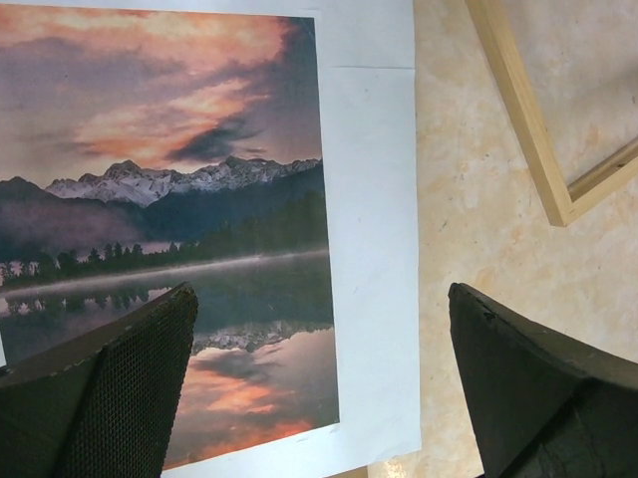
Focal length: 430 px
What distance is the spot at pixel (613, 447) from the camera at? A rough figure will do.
0.06 m
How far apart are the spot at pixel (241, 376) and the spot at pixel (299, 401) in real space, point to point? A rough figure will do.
0.05 m
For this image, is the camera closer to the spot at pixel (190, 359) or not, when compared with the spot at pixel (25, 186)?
nope
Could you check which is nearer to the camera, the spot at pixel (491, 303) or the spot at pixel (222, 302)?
the spot at pixel (491, 303)
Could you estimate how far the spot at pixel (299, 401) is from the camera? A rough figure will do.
0.31 m
